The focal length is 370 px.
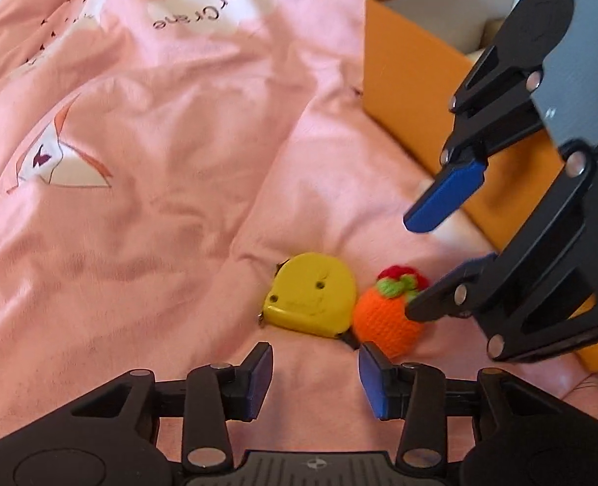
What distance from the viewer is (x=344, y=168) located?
0.26m

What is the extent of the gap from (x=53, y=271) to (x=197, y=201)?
11.3cm

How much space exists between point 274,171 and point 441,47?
152mm

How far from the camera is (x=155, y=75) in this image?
0.30 meters

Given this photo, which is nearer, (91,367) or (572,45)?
(572,45)

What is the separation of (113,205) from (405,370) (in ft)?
0.68

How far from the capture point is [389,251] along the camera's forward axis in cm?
23.8

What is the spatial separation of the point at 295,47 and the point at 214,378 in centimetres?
37.5

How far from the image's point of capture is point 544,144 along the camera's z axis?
0.15m

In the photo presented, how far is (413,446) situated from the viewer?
0.06 m

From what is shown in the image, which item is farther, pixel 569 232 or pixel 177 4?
pixel 177 4

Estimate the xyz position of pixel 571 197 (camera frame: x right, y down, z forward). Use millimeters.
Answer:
(73, -14, 78)

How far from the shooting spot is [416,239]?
239mm

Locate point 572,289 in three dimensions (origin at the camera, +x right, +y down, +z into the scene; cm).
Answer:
(7.3, 1.1, 7.7)

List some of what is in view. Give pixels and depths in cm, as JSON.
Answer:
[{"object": "orange box", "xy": [407, 67], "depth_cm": 22.8}, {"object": "crocheted orange", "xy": [386, 323], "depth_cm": 19.1}, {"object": "pink quilt", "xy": [157, 171], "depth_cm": 25.1}, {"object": "yellow tape measure", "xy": [311, 299], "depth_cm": 21.8}]

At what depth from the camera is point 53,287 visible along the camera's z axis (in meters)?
0.17

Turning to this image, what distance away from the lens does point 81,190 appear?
21.8cm

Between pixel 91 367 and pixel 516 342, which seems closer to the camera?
pixel 516 342
